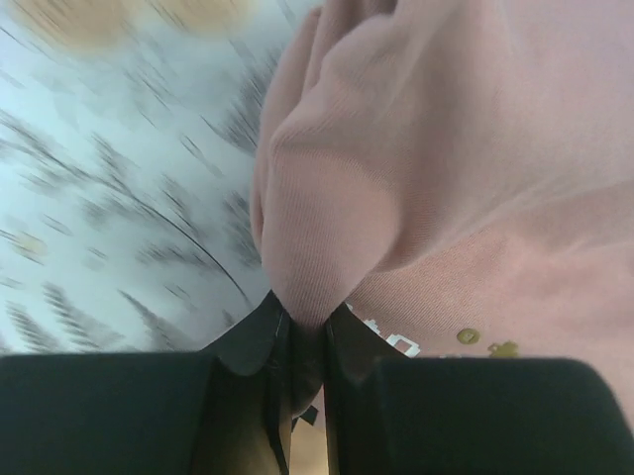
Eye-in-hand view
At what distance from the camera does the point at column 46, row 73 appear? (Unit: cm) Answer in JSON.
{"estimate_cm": 12.9}
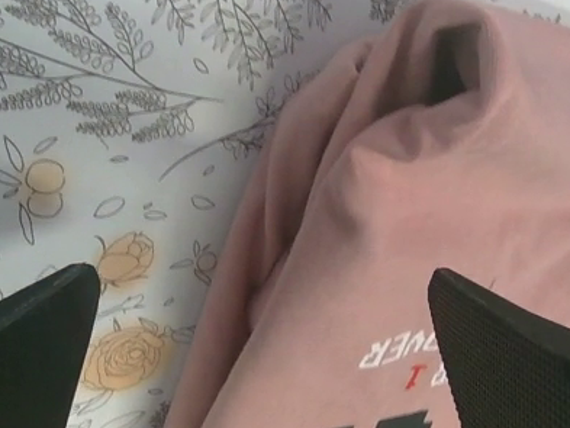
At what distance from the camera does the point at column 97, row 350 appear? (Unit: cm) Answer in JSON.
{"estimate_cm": 18.8}
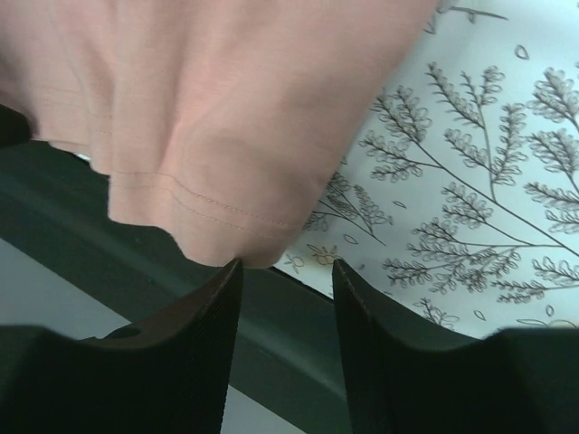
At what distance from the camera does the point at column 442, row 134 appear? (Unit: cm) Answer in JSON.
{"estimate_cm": 11.9}
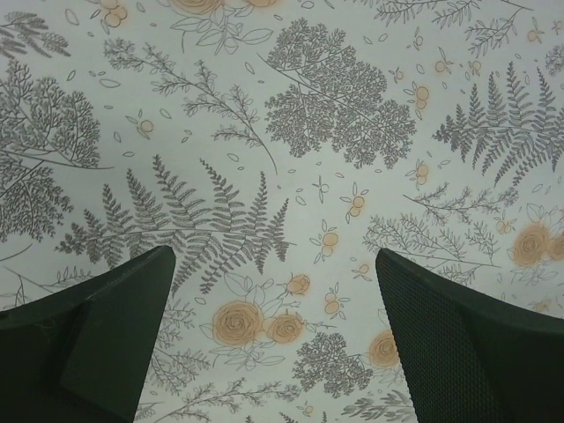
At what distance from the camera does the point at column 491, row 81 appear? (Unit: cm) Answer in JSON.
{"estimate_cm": 27.5}
